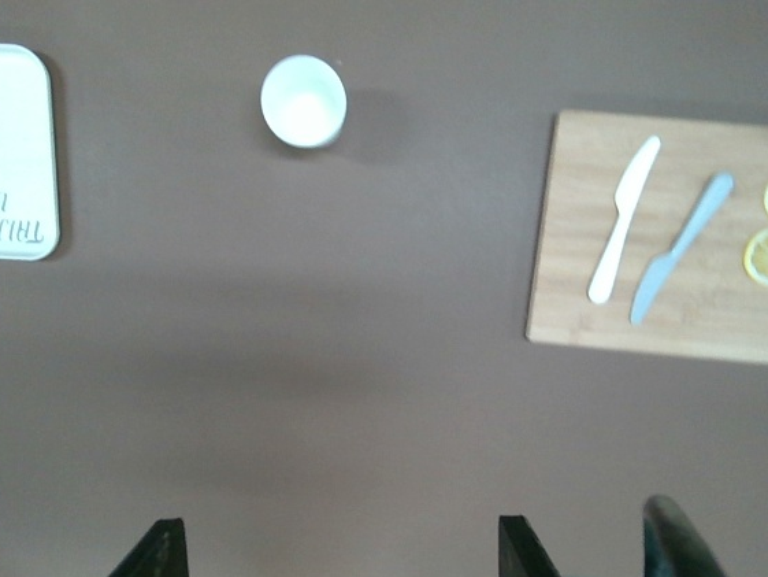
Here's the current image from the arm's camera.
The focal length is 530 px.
Q1. What width must the gripper clear to close on the cup in centimeters? Return JSON.
A1. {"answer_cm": 7.8}

Q2. Estimate the distance from the camera to the wooden cutting board. Measure in centimeters. Return JSON.
A2. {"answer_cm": 55.7}

